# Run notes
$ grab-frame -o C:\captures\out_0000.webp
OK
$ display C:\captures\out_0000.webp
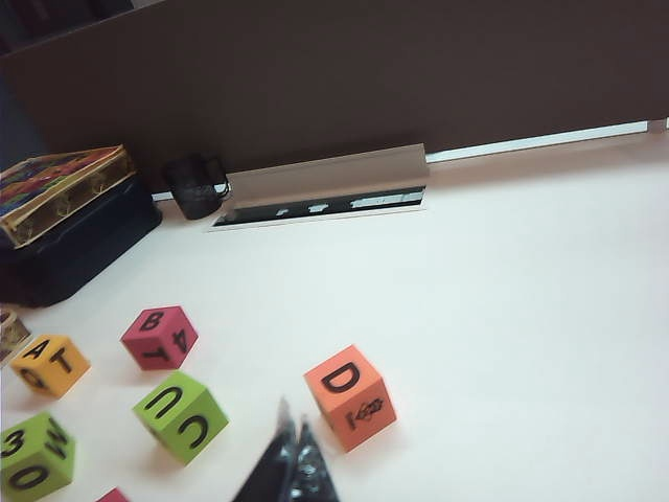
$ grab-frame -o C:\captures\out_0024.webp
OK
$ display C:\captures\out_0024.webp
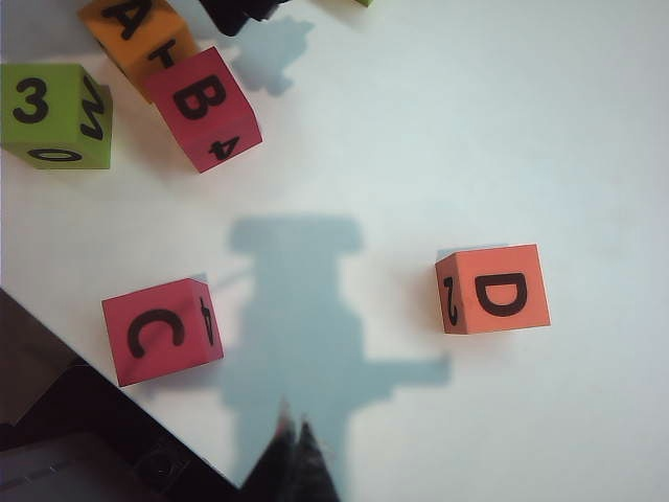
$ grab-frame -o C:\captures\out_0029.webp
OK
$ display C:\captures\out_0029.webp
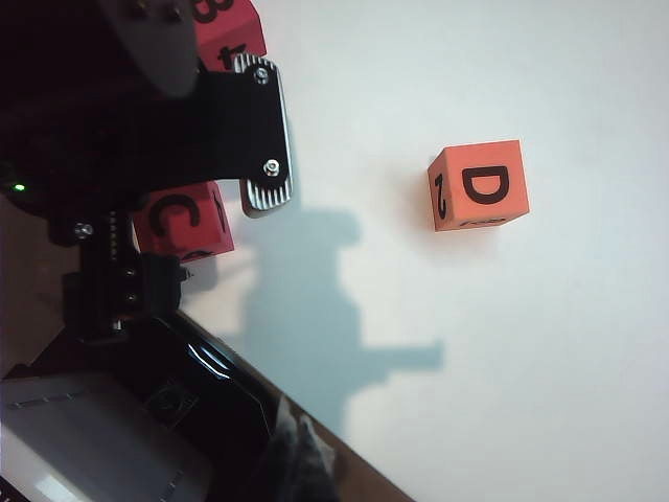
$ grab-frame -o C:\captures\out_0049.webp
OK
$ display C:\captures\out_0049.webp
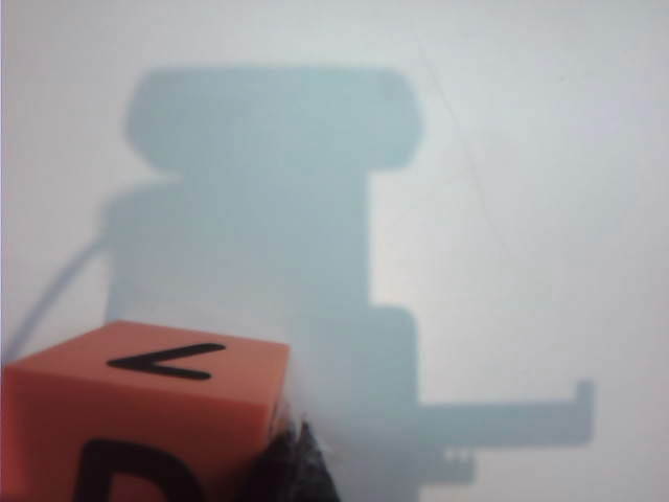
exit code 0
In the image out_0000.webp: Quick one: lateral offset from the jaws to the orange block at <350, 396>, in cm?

right 1.3 centimetres

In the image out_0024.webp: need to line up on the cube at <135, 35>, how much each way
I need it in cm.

left 12.6 centimetres; up 3.9 centimetres

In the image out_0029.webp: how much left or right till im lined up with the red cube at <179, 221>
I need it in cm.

left 9.9 centimetres

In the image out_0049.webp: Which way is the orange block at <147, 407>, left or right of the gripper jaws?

left

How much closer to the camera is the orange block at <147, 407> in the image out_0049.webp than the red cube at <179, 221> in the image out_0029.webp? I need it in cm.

21.4 centimetres

